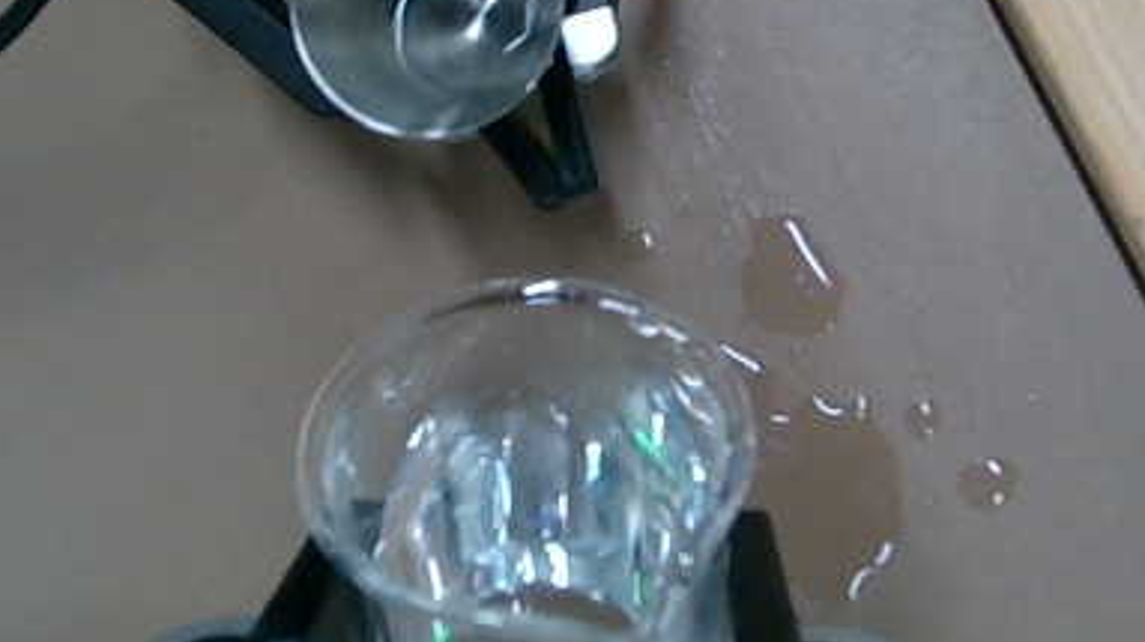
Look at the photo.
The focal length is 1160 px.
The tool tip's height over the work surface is 13.4 centimeters.
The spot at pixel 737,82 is 0.0 centimeters above the work surface.
